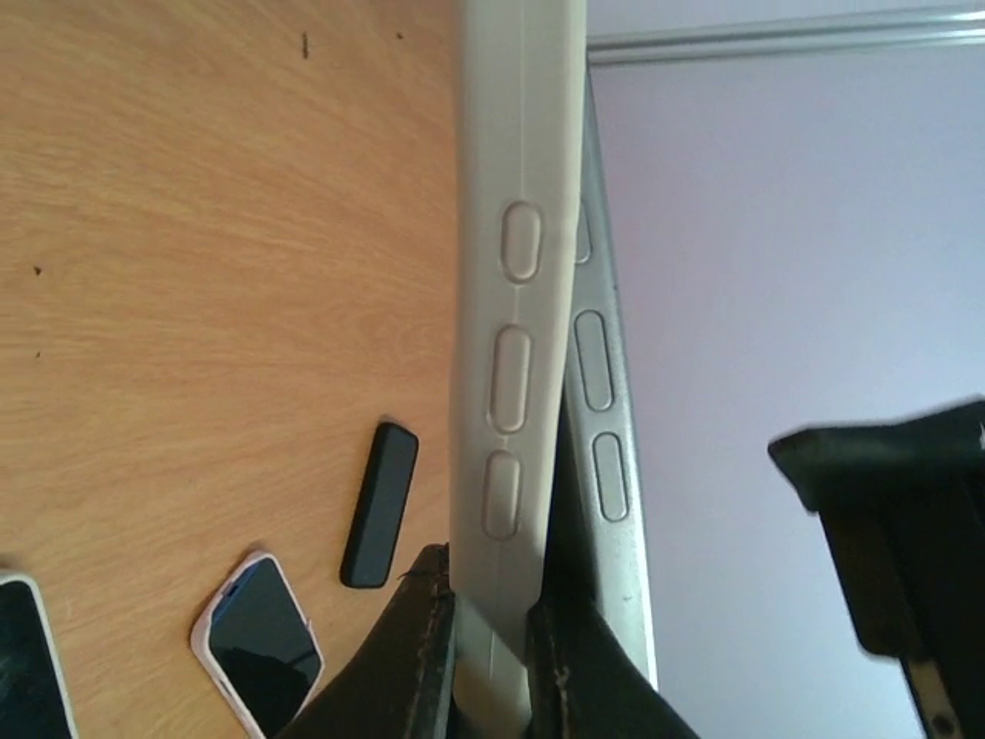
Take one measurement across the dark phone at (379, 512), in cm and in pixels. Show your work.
Real size: about 14.8 cm
Edges: (360, 588), (401, 426)
Apparent size = sqrt((401 - 360)^2 + (588 - 426)^2) = 167 px
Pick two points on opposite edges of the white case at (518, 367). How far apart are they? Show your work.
Real size: about 1.1 cm
Edges: (454, 366), (562, 368)
Apparent size = sqrt((562 - 454)^2 + (368 - 366)^2) = 108 px
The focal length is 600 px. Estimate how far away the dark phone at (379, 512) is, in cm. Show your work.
Depth = focal length * real size / apparent size = 600 * 14.8 / 167 = 53.2 cm
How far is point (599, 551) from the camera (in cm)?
7.3
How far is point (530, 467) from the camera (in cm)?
6.5
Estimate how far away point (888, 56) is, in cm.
66.8
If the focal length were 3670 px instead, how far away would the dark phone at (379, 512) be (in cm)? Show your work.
Depth = focal length * real size / apparent size = 3670 * 14.8 / 167 = 325.2 cm
